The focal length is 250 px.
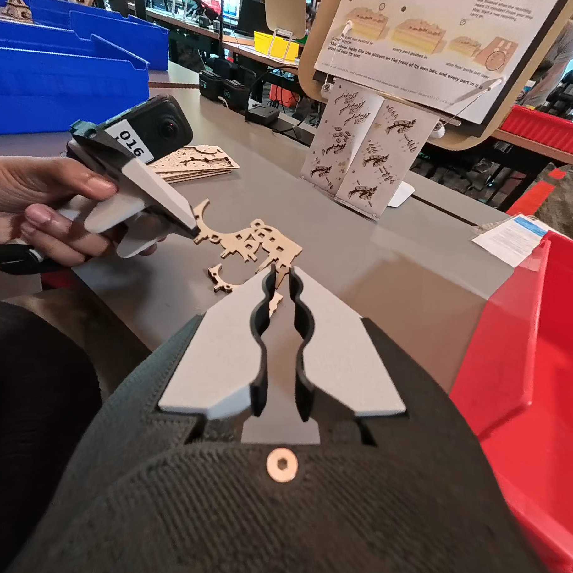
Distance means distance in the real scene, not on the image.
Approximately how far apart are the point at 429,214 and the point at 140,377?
0.580m

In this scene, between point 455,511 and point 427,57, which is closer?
point 455,511

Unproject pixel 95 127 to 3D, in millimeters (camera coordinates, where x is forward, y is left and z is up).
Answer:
(179, 135, 111)

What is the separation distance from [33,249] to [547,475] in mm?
437

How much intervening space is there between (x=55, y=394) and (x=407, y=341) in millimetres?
310

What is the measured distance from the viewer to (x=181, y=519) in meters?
0.042

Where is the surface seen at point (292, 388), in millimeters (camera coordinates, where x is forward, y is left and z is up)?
(206, -5, -85)

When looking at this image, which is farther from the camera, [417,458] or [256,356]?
[256,356]

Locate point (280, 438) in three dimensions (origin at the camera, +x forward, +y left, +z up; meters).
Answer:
(0.179, 0.004, -0.109)

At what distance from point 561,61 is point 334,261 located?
92.92 inches

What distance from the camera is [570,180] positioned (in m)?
4.742

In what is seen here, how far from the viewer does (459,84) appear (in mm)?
378

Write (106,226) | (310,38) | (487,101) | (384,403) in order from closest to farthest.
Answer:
(384,403) < (106,226) < (487,101) < (310,38)

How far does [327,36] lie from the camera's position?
42.7 centimetres

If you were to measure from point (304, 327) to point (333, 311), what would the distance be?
0.015 metres

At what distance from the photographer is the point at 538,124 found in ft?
4.204

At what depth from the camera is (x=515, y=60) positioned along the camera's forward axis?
0.356 m

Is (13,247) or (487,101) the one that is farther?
(487,101)

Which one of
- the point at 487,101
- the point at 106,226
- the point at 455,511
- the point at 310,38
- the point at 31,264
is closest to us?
the point at 455,511

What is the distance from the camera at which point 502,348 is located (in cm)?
18.5

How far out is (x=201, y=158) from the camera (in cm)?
43.3

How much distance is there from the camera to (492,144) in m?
1.505

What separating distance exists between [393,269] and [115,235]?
1.073 ft
